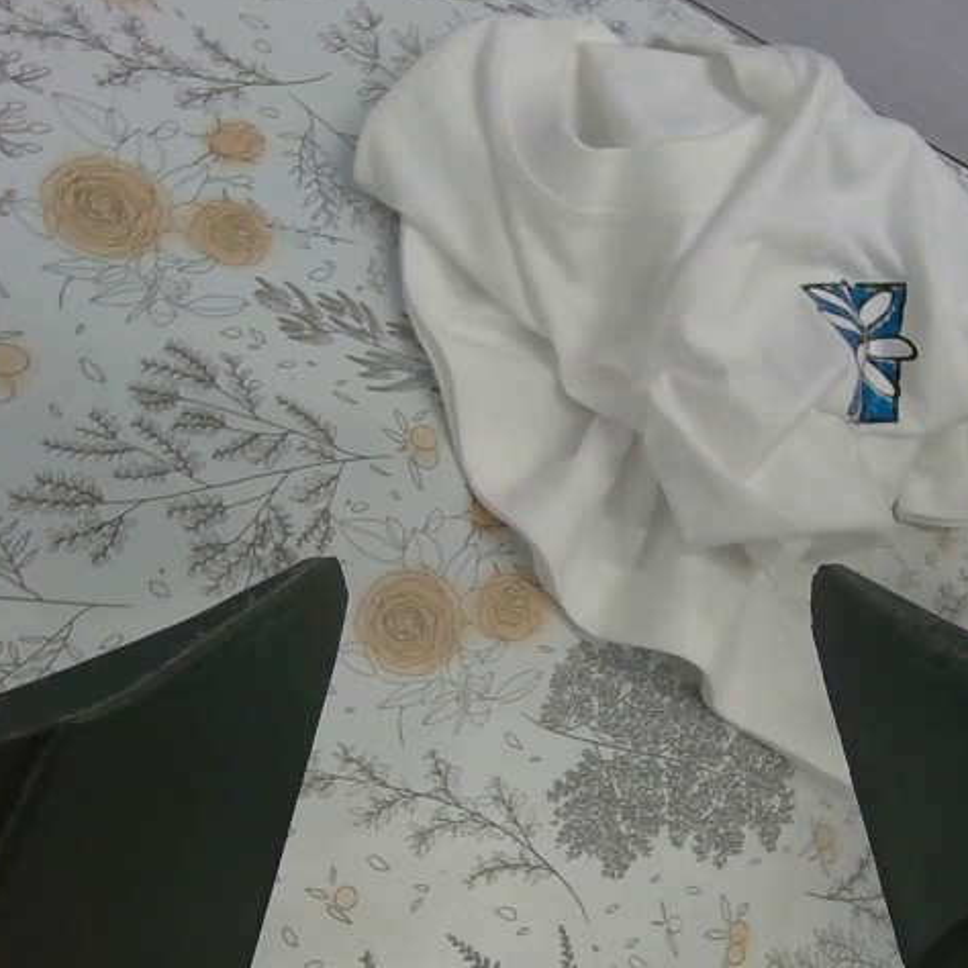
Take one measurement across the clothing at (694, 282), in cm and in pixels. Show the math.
Actual size ≈ 24.7 cm
Edges: (539, 575), (816, 56)
Size in pixels = sqrt((816 - 539)^2 + (575 - 56)^2) = 588 px
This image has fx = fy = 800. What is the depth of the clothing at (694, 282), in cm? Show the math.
Distance = focal length * actual size / size in pixels = 800 * 24.7 / 588 = 33.6 cm
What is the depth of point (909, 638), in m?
0.106
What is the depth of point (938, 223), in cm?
38.2
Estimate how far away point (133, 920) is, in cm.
8.2
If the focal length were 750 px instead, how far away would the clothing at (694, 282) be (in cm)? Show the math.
Distance = focal length * actual size / size in pixels = 750 * 24.7 / 588 = 31.5 cm
